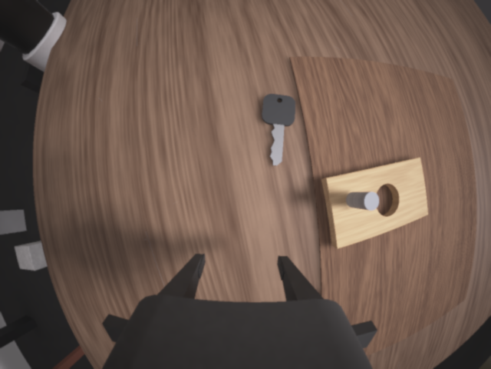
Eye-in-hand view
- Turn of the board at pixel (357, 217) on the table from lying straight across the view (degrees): 11
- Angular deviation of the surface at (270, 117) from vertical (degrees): 90
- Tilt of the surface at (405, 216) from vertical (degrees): 90
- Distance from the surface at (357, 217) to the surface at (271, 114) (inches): 3.7
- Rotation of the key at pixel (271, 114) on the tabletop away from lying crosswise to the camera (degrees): 84
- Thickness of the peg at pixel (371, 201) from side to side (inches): 0.4
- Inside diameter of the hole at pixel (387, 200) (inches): 1.0
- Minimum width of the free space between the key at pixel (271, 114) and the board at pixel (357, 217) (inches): 1.2
